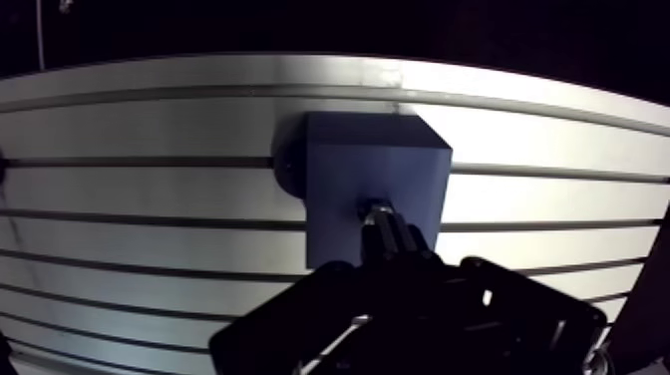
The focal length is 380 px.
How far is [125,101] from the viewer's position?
24.0 cm

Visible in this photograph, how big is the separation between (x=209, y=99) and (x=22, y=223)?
0.23 meters

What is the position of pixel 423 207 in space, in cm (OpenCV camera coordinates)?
(5.4, 0.9, 19.8)

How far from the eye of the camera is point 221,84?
0.24 m

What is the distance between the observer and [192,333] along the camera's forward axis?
33.4 cm

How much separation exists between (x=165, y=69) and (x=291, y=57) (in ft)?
0.28

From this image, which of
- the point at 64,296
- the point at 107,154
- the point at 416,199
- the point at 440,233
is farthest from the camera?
the point at 64,296

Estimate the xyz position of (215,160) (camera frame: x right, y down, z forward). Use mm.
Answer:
(-74, -22, 265)

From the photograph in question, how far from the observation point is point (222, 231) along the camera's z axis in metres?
0.29

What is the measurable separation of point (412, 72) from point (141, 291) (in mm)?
289

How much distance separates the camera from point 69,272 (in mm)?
304

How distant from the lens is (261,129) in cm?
25.1

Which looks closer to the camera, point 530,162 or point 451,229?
point 530,162

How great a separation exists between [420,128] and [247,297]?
0.655ft

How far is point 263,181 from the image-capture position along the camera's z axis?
26.8 centimetres

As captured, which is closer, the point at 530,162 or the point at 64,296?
the point at 530,162

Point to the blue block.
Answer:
(339, 170)

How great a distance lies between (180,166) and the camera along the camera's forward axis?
265mm
